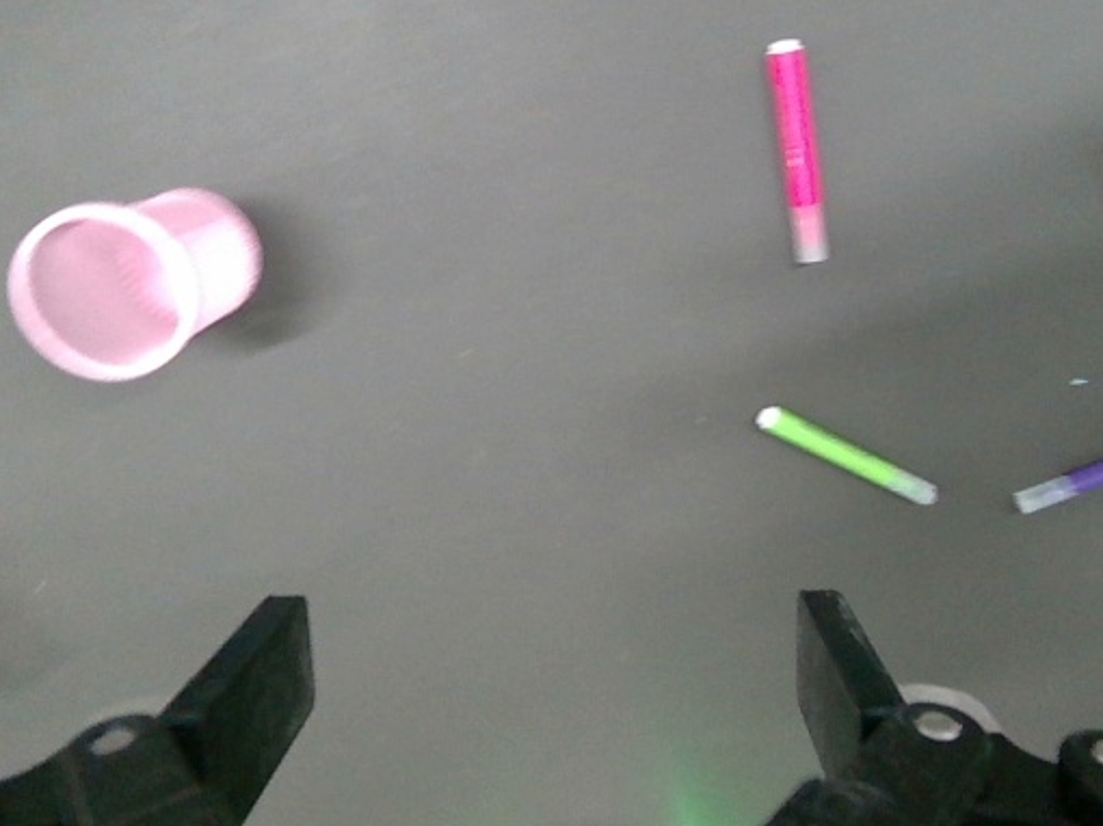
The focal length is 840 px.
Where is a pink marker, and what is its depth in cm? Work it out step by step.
Location: (788, 74)
Endpoints: (784, 39), (814, 262)
Apparent size = √((814 - 784)² + (262 - 39)²) = 225 px
True size ≈ 13.5 cm
Depth = focal length × true size / apparent size = 840 × 13.5 / 225 = 50.4 cm
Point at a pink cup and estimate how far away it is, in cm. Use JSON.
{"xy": [115, 284], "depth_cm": 50.0}
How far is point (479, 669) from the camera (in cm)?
60.7
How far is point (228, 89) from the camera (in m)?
0.49
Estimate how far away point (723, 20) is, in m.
0.49
